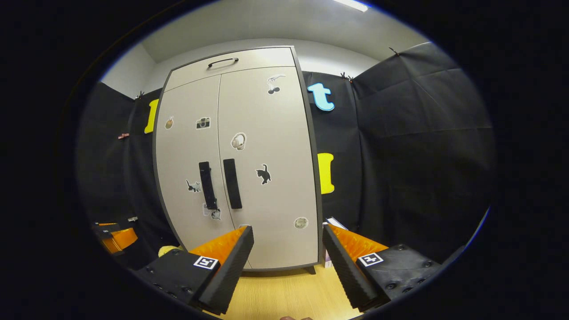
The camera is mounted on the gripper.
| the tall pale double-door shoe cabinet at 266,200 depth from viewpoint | 367 mm. |
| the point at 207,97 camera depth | 340 mm. |
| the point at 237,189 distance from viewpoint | 331 mm. |
